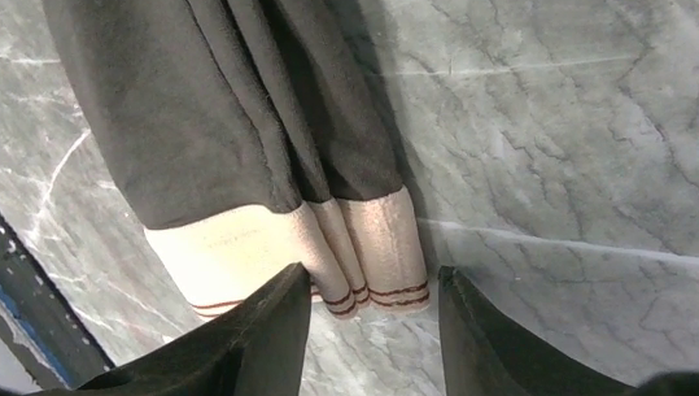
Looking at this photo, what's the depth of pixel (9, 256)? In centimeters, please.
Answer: 31.5
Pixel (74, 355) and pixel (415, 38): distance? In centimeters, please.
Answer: 30.8
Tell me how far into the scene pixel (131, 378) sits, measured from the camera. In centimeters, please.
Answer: 7.7
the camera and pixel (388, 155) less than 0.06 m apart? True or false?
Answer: False
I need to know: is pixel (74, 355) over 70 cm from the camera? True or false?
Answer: False
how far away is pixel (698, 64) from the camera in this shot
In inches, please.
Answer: 3.7
